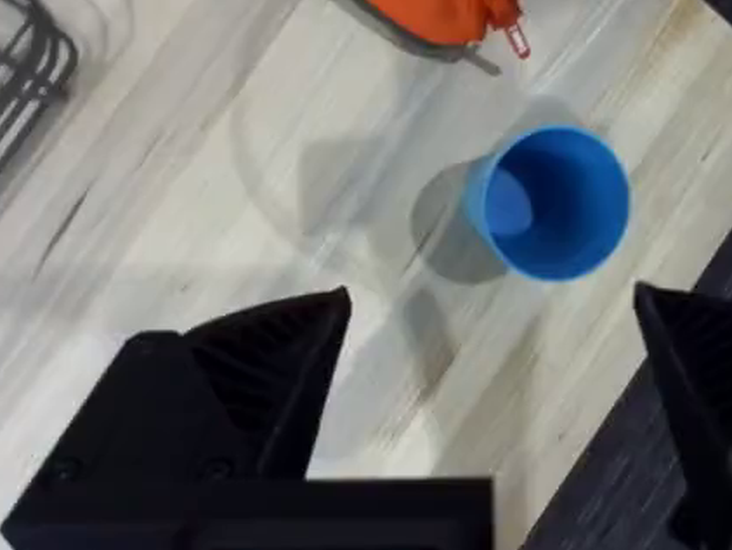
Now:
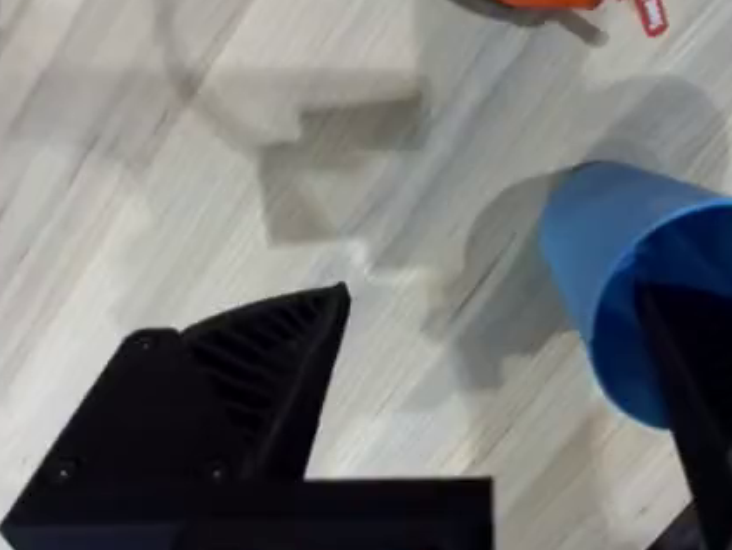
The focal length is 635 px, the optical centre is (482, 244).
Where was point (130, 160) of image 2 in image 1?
[182, 149]
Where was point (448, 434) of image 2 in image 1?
[405, 363]
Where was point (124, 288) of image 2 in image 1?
[169, 243]
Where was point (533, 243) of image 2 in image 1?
[460, 211]
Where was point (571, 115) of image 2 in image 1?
[480, 121]
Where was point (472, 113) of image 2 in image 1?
[413, 119]
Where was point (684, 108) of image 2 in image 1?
[556, 116]
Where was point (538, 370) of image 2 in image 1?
[470, 309]
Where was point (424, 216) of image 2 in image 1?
[382, 190]
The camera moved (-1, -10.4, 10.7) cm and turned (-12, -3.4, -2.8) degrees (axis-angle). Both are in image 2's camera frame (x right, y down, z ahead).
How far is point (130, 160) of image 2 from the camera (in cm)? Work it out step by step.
In image 1: (182, 149)
Lens distortion: small
Without the rotation = (182, 149) rotated by (12, 3.4, 2.8) degrees = (220, -3)
Shift in y = -3 - 160 = -163 px
Pixels from centre = -3 - 244 = -247 px
Depth = (focal length * move down - pixels from centre * move ahead) / shift = (635 * (-10.4) - (-247) * 10.7) / (-163) = (-6604 - (-2642.9)) / (-163) = -3961.1 / (-163) = 24.3 cm
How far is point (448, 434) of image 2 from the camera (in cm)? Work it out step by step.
In image 1: (405, 363)
Lens distortion: small
Without the rotation = (405, 363) rotated by (12, 3.4, 2.8) degrees = (442, 225)
Shift in y = 225 - 434 = -209 px
Pixels from centre = 225 - 244 = -19 px
Depth = (focal length * move down - pixels from centre * move ahead) / shift = (635 * (-10.4) - (-19) * 10.7) / (-209) = (-6604 - (-203.3)) / (-209) = -6400.7 / (-209) = 30.6 cm
